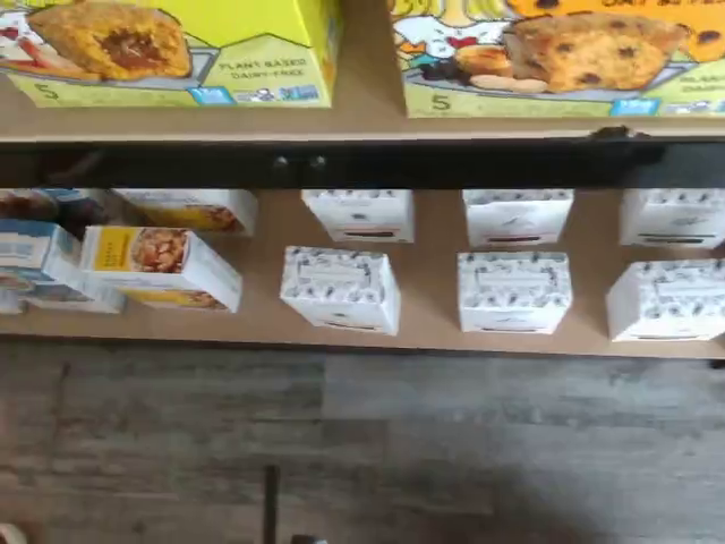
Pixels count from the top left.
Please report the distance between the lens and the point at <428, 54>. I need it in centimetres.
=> 27.4
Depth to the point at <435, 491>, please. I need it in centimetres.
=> 97.2
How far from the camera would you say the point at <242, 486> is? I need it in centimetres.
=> 101.4
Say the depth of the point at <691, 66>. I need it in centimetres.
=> 26.3
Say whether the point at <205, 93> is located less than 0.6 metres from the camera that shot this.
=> yep
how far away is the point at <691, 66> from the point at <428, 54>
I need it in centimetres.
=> 10.1
